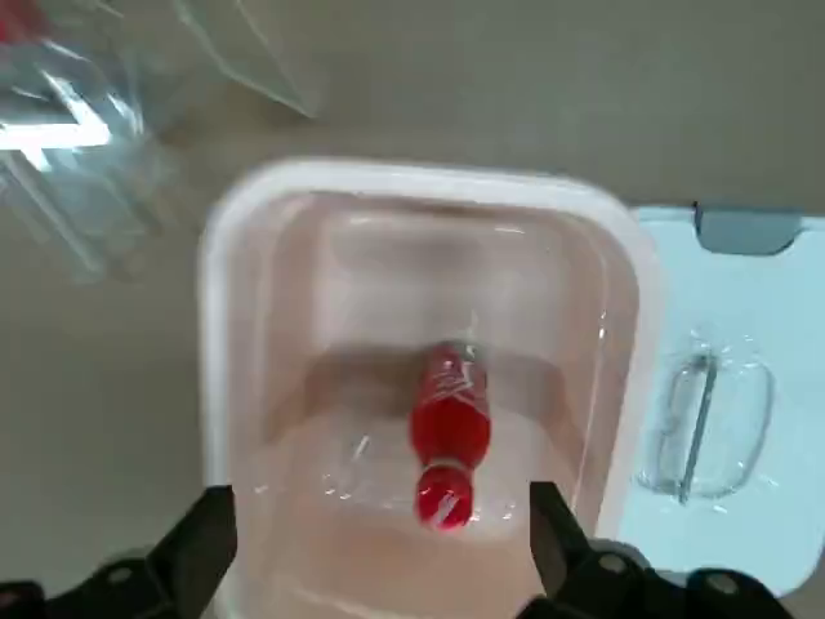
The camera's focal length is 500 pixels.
Horizontal alignment with the pink basket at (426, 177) requires moving which way, left or right?
right

What is the separation between the fingertips and the Coca-Cola bottle in metres? Digits only.
0.139

If we only count the gripper's forward direction, how far is the pink basket from the fingertips in metres? Digits only.
0.098

Gripper vs the pink basket in the camera picture: move up or move down to point straight at it?
up

